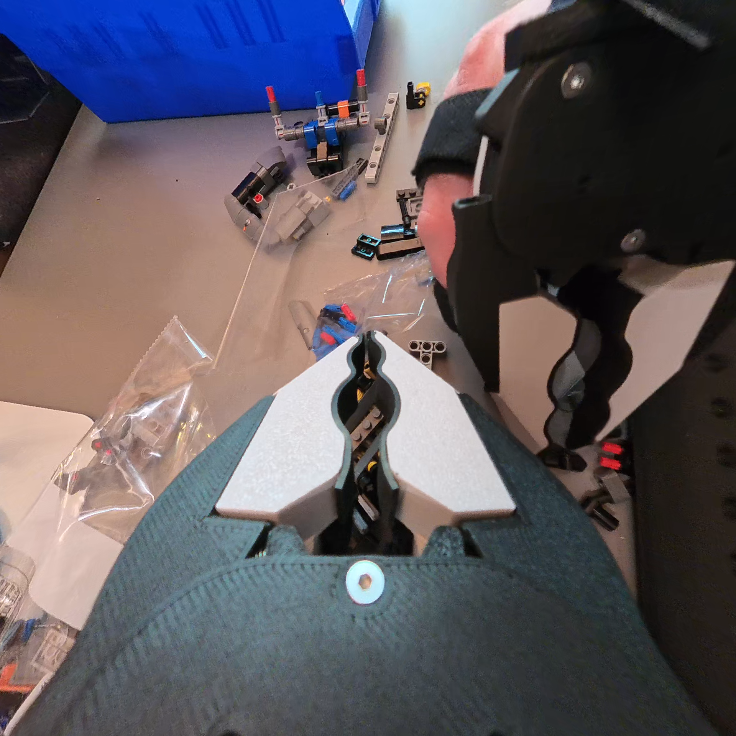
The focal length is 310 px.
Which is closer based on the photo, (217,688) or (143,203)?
(217,688)

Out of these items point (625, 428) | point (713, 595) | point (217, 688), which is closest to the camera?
point (217, 688)

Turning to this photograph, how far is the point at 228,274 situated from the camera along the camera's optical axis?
242 mm

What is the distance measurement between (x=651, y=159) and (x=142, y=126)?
42.4cm

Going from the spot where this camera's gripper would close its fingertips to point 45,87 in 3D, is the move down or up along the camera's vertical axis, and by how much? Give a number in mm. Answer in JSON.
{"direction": "up", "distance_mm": 265}

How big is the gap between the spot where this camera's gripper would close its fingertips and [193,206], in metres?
0.228

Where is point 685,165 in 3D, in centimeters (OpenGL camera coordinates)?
(7.5, 4.8, -7.3)

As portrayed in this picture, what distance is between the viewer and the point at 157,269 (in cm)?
25.6

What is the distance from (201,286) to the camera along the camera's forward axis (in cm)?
24.3

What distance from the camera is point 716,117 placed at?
68mm

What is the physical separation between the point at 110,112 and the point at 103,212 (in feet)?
0.364

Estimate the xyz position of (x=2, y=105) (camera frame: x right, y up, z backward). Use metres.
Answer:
(-0.333, 0.239, -0.281)

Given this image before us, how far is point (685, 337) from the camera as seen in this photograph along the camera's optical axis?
0.106m

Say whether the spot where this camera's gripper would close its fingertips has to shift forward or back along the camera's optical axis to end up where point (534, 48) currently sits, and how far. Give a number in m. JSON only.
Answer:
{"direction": "back", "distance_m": 0.088}

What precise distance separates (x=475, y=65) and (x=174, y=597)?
0.508 feet

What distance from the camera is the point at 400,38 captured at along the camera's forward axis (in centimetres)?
27.9

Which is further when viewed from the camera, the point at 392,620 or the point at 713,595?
the point at 713,595

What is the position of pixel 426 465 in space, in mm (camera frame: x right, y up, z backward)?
(14, -23, -73)

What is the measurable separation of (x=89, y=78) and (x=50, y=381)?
0.880 feet

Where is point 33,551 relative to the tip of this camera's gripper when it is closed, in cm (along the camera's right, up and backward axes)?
(-18.0, -11.4, -1.5)

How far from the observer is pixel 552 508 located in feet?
0.209

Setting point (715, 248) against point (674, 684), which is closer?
point (674, 684)

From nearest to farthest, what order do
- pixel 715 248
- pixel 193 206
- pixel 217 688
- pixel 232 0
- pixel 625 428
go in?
1. pixel 217 688
2. pixel 715 248
3. pixel 625 428
4. pixel 232 0
5. pixel 193 206

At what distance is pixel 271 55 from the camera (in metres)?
0.234

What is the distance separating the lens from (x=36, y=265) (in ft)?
0.927

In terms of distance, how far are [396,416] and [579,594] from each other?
51 millimetres
